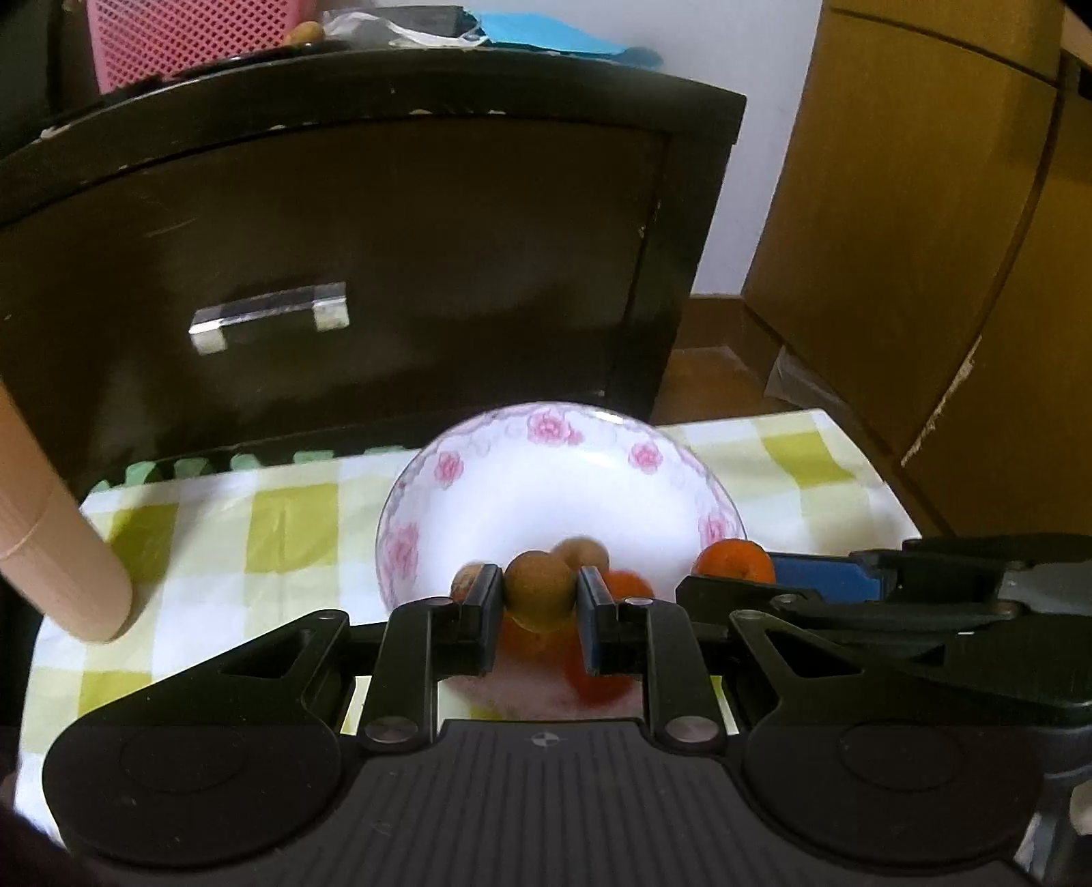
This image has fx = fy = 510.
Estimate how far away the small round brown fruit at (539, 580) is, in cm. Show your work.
Physical span ≈ 2.4 cm
Opposite edges: (539, 551), (539, 632)
Span in pixels = 632 − 551 = 81 px
Distance from the camera = focal length × physical span / span in pixels = 510 × 2.4 / 81 = 15.1 cm
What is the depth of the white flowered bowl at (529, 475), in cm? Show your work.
Physical span ≈ 18.3 cm
Opposite edges: (383, 510), (728, 495)
Span in pixels = √((728 − 383)² + (510 − 495)²) = 345 px
Distance from the camera = focal length × physical span / span in pixels = 510 × 18.3 / 345 = 27.1 cm
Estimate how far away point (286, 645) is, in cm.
8.3
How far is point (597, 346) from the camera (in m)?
0.357
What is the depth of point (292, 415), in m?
0.310
